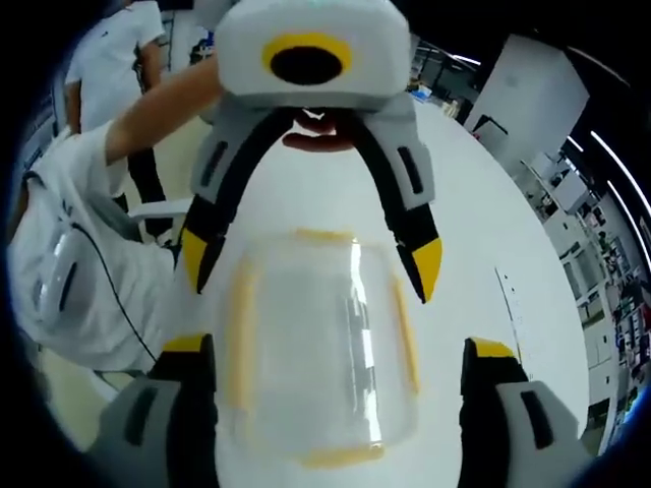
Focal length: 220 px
Is the surface at (x=220, y=395) nearer the camera than the surface at (x=457, y=402) is? (Y/N) Y
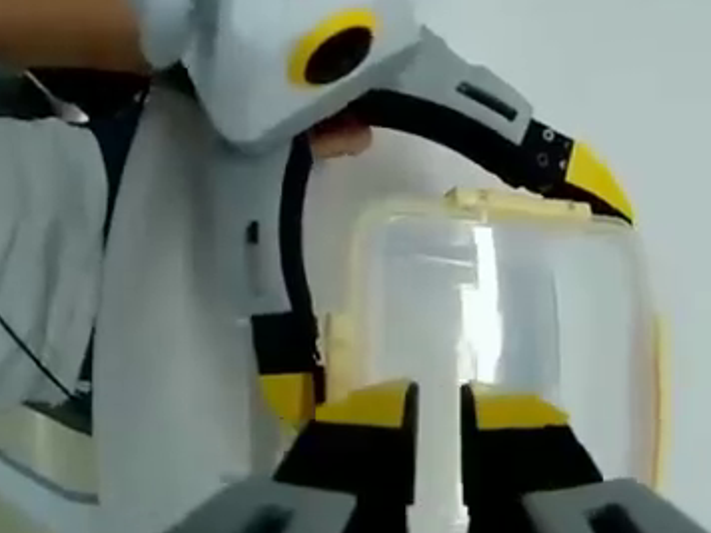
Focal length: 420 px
Is the surface at (x=320, y=282) nearer the camera than the surface at (x=234, y=226) is? (Y/N) N
